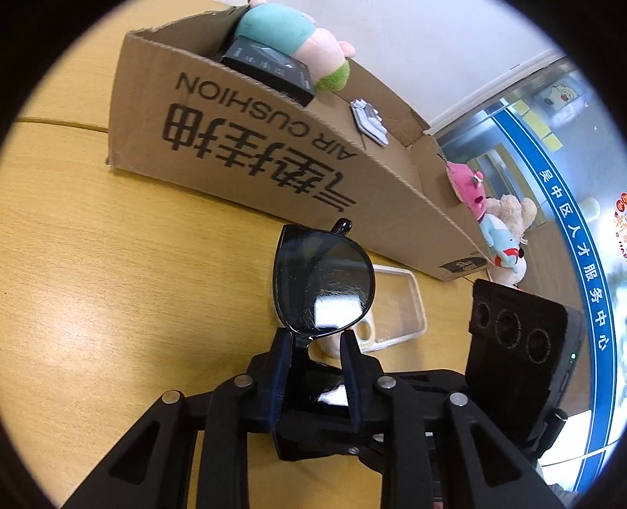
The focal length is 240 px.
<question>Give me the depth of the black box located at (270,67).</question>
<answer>Close to 0.163 m.</answer>
